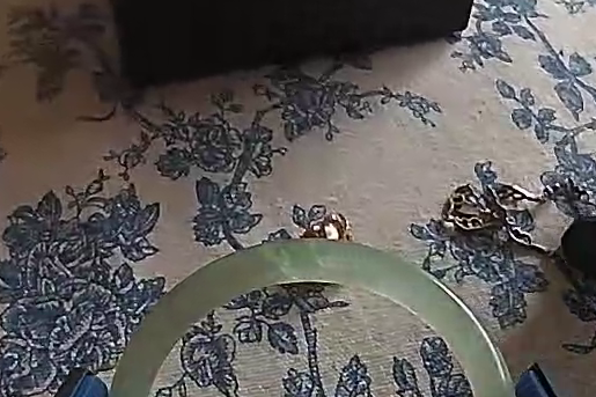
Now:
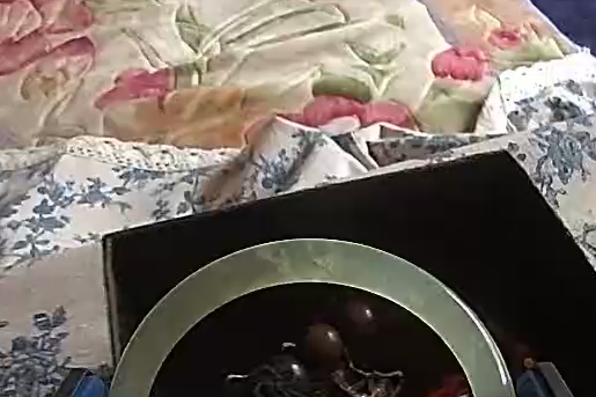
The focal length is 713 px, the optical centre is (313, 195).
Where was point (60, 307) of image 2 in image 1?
out of view
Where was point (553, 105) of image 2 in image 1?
out of view
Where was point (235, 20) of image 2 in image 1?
out of view
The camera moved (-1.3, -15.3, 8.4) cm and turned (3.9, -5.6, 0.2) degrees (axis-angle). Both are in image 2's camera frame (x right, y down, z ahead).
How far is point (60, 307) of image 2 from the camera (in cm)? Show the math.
Match in image 1: out of view, so can't triangulate
Depth ≈ 24.9 cm
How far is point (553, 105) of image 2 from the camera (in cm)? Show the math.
Match in image 1: out of view, so can't triangulate
Depth ≈ 74.7 cm
